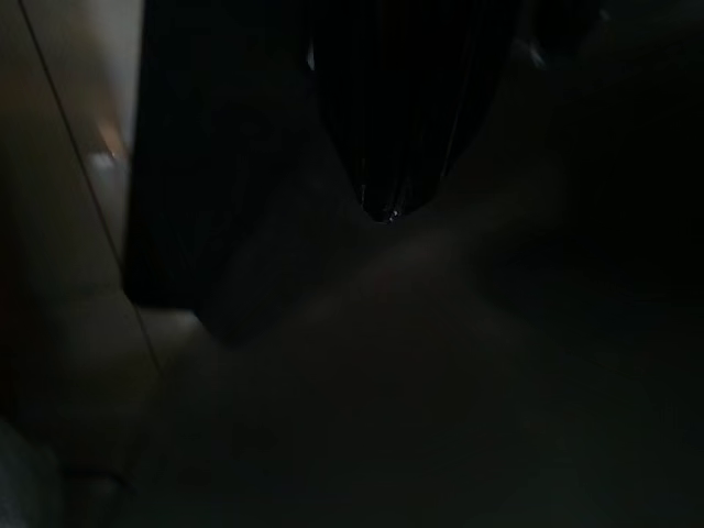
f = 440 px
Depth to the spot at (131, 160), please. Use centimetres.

The camera is 60.2 centimetres from the spot at (131, 160).

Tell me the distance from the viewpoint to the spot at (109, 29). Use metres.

It's 0.553 metres away.

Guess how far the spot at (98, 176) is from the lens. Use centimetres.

The spot at (98, 176) sits about 60.0 centimetres away.

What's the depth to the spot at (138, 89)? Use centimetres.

57.9 centimetres.

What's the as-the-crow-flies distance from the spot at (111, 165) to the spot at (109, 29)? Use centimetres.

Just about 17.1 centimetres.

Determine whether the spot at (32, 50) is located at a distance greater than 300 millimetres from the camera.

yes

